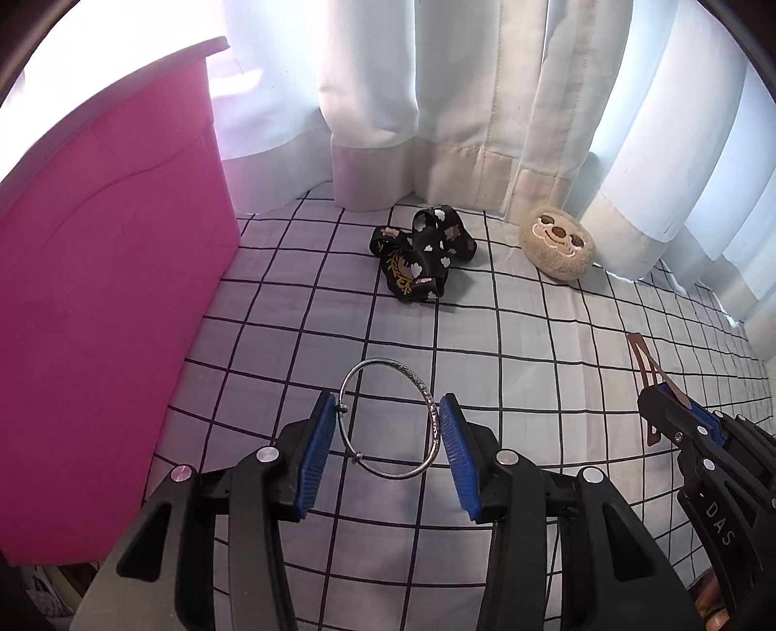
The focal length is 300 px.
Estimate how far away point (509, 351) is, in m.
0.204
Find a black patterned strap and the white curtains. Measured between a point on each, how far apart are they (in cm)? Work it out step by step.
Black patterned strap: pixel (418, 255), depth ≈ 20.7 cm
White curtains: pixel (436, 107), depth ≈ 20.3 cm
Offset across the image ≈ 13.8 cm
Depth offset = 20.7 − 20.3 = 0.4 cm
Straight-line distance = √(offset across the image² + depth offset²) = √(13.8² + 0.4²) = 13.8 cm
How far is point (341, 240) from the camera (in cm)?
25.5
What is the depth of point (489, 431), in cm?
9.3
